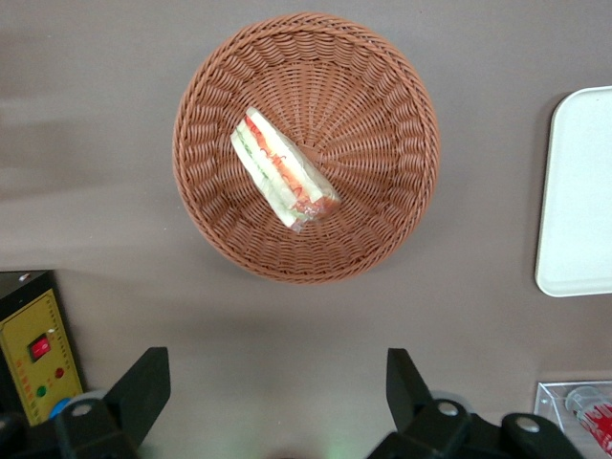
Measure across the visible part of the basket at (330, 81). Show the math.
Real size ≈ 28.8 cm
Edge pixels: (173, 148), (438, 148)
Apparent size = 438 − 173 = 265 px
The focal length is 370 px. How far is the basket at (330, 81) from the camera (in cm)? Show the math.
Depth = focal length × real size / apparent size = 370 × 28.8 / 265 = 40.2 cm
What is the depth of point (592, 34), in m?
0.410
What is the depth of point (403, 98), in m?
0.395
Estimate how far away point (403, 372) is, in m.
0.125
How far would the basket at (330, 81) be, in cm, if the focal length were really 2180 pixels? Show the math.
Depth = focal length × real size / apparent size = 2180 × 28.8 / 265 = 236.9 cm
